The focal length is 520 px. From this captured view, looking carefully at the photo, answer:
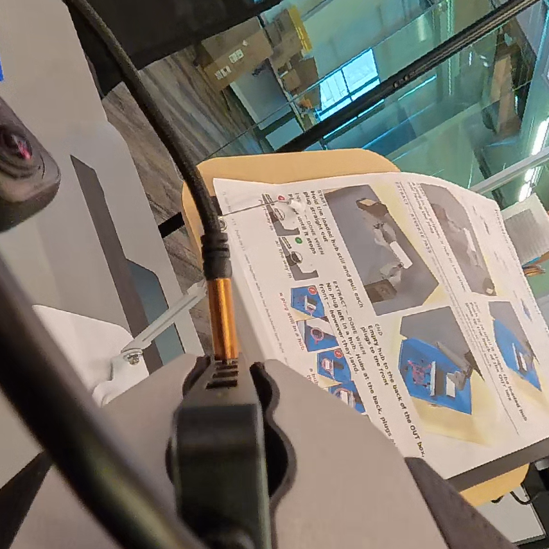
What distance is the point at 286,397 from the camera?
0.107 meters

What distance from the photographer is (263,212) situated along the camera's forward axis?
1.495 feet

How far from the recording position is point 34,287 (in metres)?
0.456

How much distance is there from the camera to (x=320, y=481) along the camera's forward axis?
0.083 metres

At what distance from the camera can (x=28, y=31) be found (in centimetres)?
75.4

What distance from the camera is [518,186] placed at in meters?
5.082

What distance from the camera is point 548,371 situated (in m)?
0.545

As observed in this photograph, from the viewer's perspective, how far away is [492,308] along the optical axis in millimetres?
524

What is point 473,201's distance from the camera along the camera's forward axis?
2.125 feet

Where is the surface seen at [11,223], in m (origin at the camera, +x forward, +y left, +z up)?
(0.197, 0.099, 0.015)
